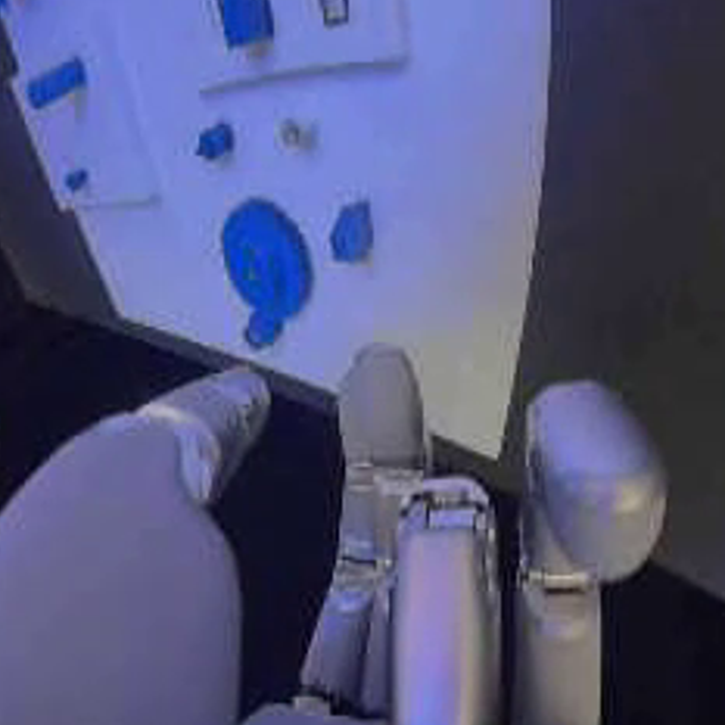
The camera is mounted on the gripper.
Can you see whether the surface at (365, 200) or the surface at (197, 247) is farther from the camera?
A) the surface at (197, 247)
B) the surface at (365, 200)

A) the surface at (197, 247)

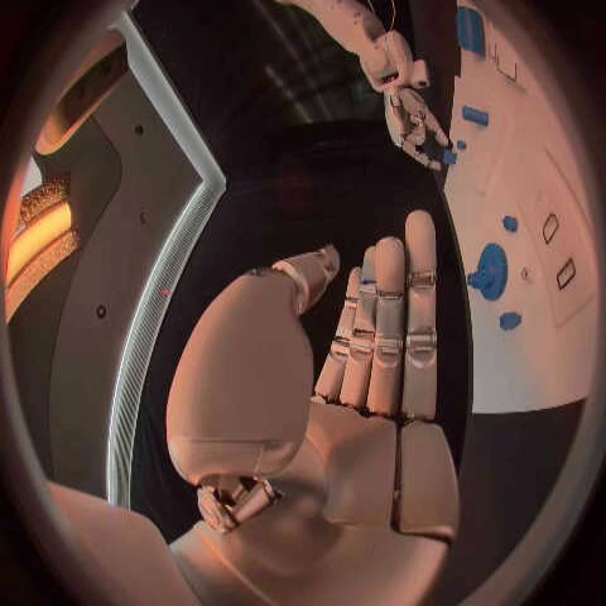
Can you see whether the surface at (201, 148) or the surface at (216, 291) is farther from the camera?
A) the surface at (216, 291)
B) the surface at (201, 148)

B) the surface at (201, 148)

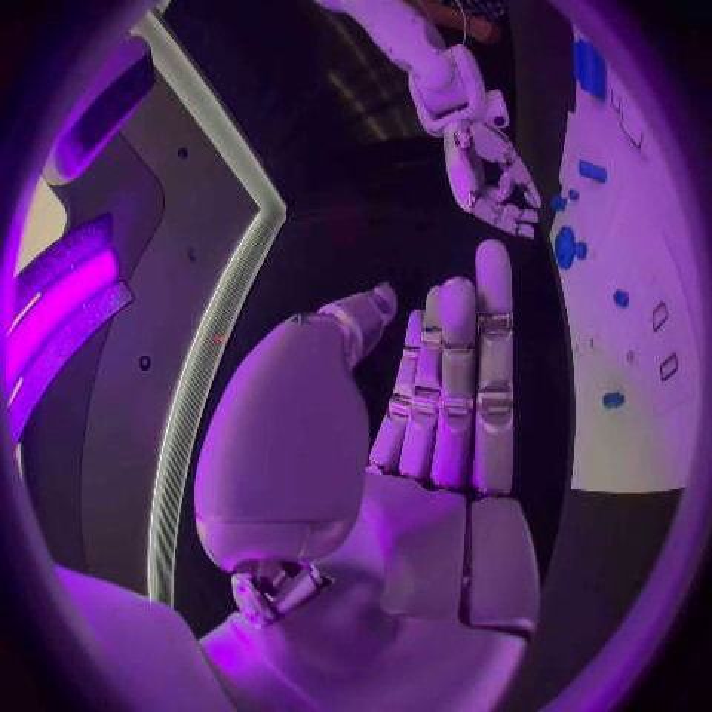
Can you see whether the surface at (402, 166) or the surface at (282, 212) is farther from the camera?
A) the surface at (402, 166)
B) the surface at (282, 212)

B) the surface at (282, 212)

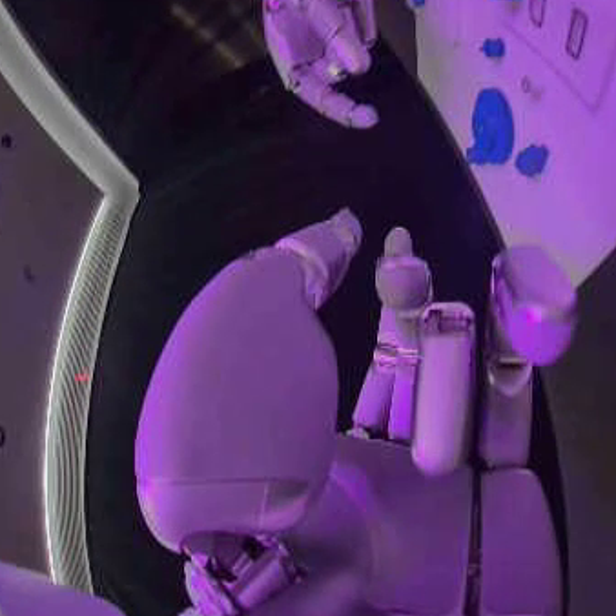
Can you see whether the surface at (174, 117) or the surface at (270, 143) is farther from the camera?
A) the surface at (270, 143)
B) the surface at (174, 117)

B) the surface at (174, 117)

